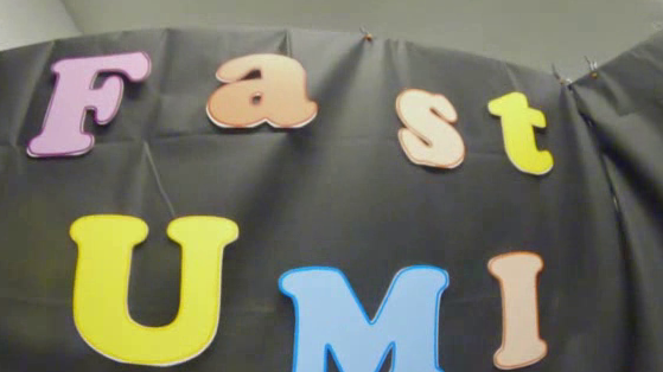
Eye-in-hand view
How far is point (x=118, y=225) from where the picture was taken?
26.1 inches.
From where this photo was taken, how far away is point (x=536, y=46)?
91.3 inches.
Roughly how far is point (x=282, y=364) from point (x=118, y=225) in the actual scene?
17.8 inches.
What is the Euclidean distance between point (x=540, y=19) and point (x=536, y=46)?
10.8 inches.
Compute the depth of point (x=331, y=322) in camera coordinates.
27.0 inches.
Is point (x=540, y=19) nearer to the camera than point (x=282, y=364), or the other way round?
Point (x=282, y=364).
